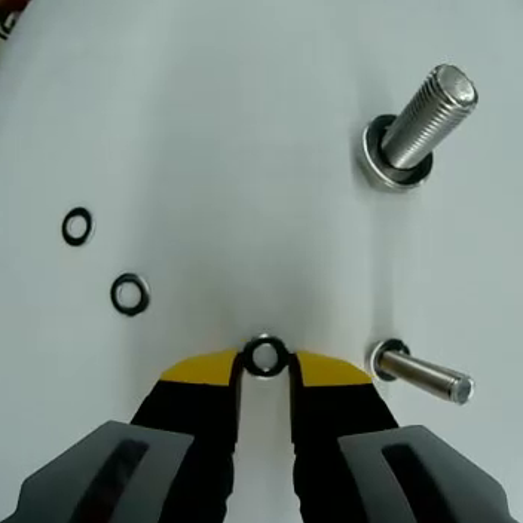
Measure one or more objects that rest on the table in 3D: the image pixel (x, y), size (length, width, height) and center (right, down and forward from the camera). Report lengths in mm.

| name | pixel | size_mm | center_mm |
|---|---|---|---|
| silver metal bolt | [395, 150] | [32, 28, 66] | [56, -45, 105] |

